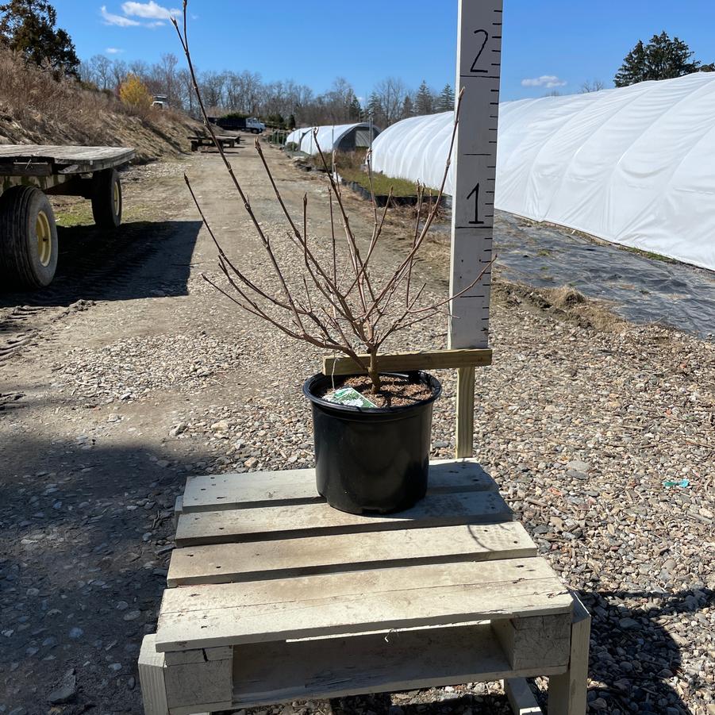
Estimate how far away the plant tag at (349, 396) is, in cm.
216.4
